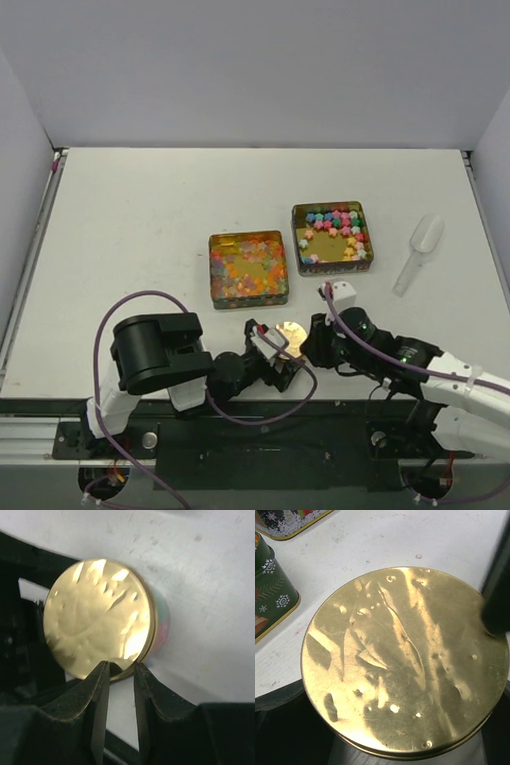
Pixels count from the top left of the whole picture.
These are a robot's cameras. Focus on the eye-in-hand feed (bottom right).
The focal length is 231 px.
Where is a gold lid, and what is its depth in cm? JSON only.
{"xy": [403, 661], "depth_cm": 8.6}
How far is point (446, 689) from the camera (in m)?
0.081
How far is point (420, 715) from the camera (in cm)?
7.7
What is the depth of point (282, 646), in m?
0.161
